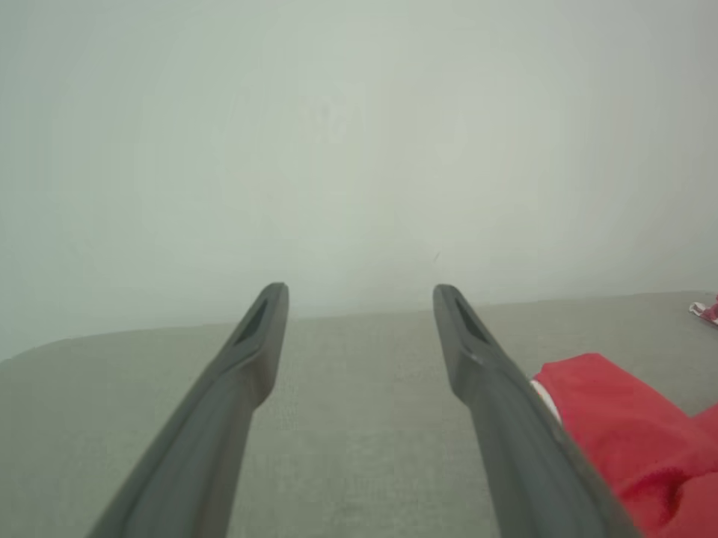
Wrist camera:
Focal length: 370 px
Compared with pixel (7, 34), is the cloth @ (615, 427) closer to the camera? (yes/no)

Yes

